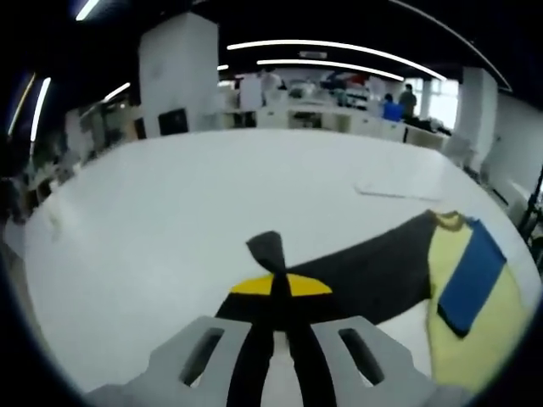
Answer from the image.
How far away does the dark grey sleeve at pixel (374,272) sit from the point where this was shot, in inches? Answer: The depth is 7.8in.
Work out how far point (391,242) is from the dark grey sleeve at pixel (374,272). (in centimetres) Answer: 7.8cm or so.
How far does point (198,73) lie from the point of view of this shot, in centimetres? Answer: Maybe 210.3cm.
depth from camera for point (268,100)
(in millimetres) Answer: It's 2003mm away.
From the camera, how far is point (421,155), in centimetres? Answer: I'd say 67.2cm.
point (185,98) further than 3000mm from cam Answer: No.
